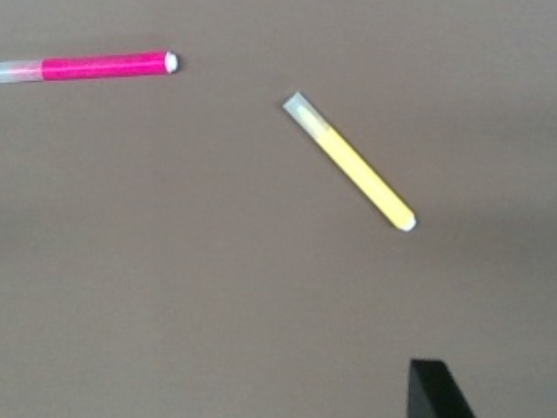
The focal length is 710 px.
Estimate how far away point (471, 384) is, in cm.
55.8
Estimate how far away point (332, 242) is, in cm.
53.9
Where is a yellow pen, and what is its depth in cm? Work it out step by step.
Position in the image: (299, 107)
Endpoints: (289, 98), (411, 227)
Span in the image = √((411 − 289)² + (227 − 98)²) = 178 px
True span ≈ 13.4 cm
Distance = focal length × true span / span in the image = 710 × 13.4 / 178 = 53.4 cm
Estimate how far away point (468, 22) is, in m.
0.500
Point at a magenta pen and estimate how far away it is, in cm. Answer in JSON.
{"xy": [145, 61], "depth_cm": 51.3}
